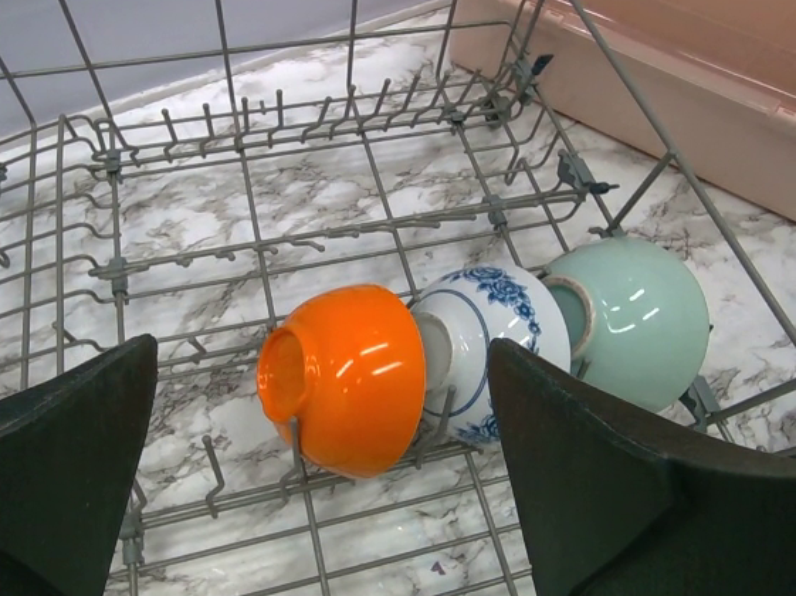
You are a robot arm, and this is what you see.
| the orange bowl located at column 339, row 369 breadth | 9.6 centimetres |
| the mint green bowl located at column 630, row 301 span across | 8.1 centimetres |
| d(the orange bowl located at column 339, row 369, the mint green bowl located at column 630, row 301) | 17.2 centimetres |
